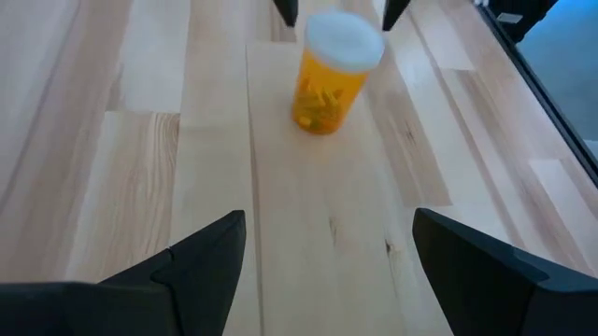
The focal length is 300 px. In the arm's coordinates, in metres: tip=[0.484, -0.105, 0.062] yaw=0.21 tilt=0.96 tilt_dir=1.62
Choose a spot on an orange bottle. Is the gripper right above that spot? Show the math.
Orange bottle: pixel (343, 50)
Going straight down, the gripper lands at: (297, 270)
Offset right in the image ≈ 0.010 m
Offset up in the image ≈ 0.093 m
Image right, in the arm's axes = (cos(yaw), sin(yaw)) = (cos(0.21), sin(0.21)) = (0.978, 0.208)
Image up, in the arm's axes = (-sin(yaw), cos(yaw)) = (-0.208, 0.978)
Move = offset right * image right + offset up * image up = 0.010 * (0.978, 0.208) + 0.093 * (-0.208, 0.978) = (-0.010, 0.093) m
Target = tip + move = (0.484, -0.105) + (-0.010, 0.093) = (0.474, -0.012) m
Length of the move = sqrt((-0.010)^2 + 0.093^2) = 0.094 m
Lined up (within 0.02 m)? 0.094 >= 0.02, so no
